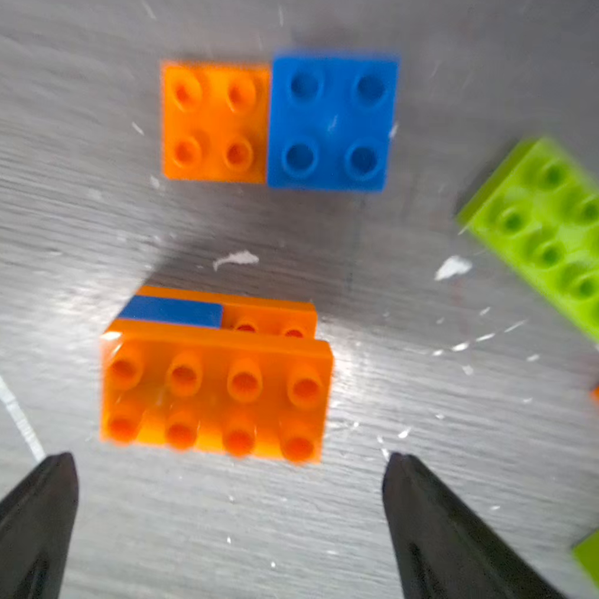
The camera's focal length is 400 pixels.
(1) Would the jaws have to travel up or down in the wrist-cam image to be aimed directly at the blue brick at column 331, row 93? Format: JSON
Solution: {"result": "up"}
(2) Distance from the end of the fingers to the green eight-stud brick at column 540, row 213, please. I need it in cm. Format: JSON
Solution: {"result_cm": 11.0}
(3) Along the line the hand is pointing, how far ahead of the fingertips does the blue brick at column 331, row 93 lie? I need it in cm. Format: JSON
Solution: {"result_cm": 4.0}
